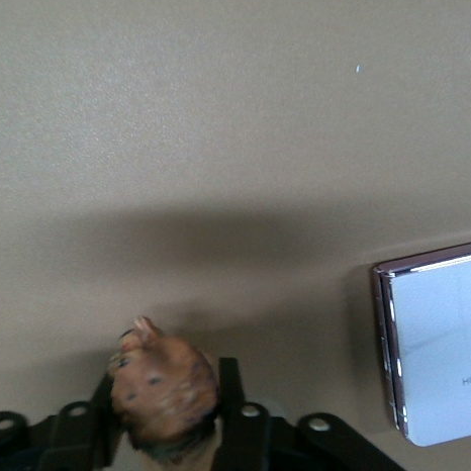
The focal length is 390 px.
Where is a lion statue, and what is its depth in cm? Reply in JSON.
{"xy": [162, 389], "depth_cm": 11.9}
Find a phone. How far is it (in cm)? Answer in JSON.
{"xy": [458, 340], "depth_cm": 16.8}
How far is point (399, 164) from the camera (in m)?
0.171
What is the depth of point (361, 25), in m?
0.160
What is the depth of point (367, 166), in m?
0.170
